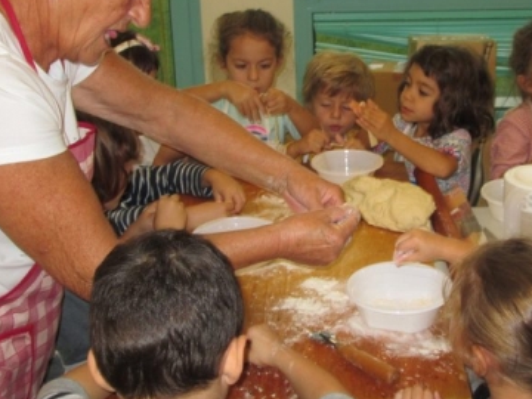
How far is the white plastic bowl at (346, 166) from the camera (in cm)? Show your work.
Endpoints: (309, 165), (383, 165)
Physical size: about 25.5 cm
Apparent size = 383 - 309 = 74 px
Focal length: about 700 px
Distance from the camera = focal length * physical size / apparent size = 700 * 25.5 / 74 = 241.2 cm
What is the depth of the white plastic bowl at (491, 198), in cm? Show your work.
Endpoints: (499, 178), (499, 222)
Physical size: about 13.4 cm
Apparent size = 222 - 178 = 44 px
Distance from the camera = focal length * physical size / apparent size = 700 * 13.4 / 44 = 213.2 cm
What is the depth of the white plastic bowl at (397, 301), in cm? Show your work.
Endpoints: (346, 290), (447, 290)
Physical size: about 23.6 cm
Apparent size = 447 - 346 = 101 px
Distance from the camera = focal length * physical size / apparent size = 700 * 23.6 / 101 = 163.6 cm
